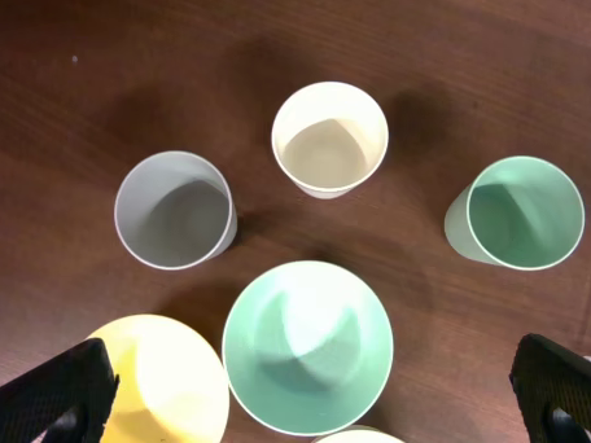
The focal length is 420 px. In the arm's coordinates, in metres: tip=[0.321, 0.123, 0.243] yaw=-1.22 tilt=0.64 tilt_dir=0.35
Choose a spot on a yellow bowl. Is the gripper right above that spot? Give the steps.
Yellow bowl: pixel (170, 408)
Going straight down, the gripper lands at: (314, 308)
Error right in the picture ≈ -0.113 m
Error up in the picture ≈ -0.080 m
Picture right, in the arm's axes = (cos(yaw), sin(yaw)) = (cos(-1.22), sin(-1.22)) = (0.344, -0.939)
Picture up, in the arm's axes = (-sin(yaw), cos(yaw)) = (0.939, 0.344)
Move = error right × picture right + error up × picture up = -0.113 × (0.344, -0.939) + (-0.080) × (0.939, 0.344) = (-0.114, 0.079) m
New position = tip + move = (0.321, 0.123) + (-0.114, 0.079) = (0.207, 0.202) m
Length of the move = √((-0.114)² + 0.079²) = 0.139 m
Lined up (within 0.02 m)? 0.139 ≥ 0.02, so no
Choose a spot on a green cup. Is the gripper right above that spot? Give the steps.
Green cup: pixel (513, 223)
Going straight down, the gripper lands at: (314, 308)
Error right in the picture ≈ 0.164 m
Error up in the picture ≈ 0.070 m
Picture right, in the arm's axes = (cos(yaw), sin(yaw)) = (cos(-1.22), sin(-1.22)) = (0.344, -0.939)
Picture up, in the arm's axes = (-sin(yaw), cos(yaw)) = (0.939, 0.344)
Move = error right × picture right + error up × picture up = 0.164 × (0.344, -0.939) + 0.070 × (0.939, 0.344) = (0.122, -0.130) m
New position = tip + move = (0.321, 0.123) + (0.122, -0.130) = (0.443, -0.007) m
Length of the move = √(0.122² + (-0.130)²) = 0.178 m
Lined up (within 0.02 m)? 0.178 ≥ 0.02, so no
